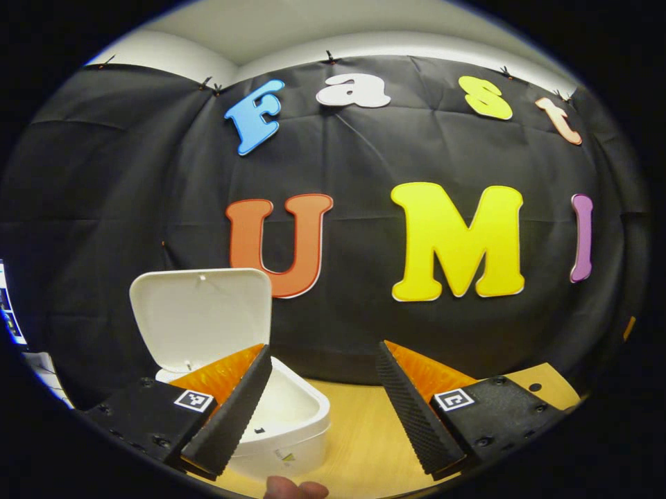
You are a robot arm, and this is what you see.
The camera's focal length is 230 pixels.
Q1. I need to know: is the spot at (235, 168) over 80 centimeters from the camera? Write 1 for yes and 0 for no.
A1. 0

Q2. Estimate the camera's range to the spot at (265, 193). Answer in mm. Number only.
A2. 568

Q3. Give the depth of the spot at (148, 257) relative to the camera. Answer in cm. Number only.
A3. 53.2

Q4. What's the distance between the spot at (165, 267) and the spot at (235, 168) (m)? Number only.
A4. 0.434

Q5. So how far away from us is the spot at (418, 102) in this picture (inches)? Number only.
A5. 18.3

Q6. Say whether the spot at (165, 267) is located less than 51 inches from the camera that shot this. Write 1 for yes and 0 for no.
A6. 1

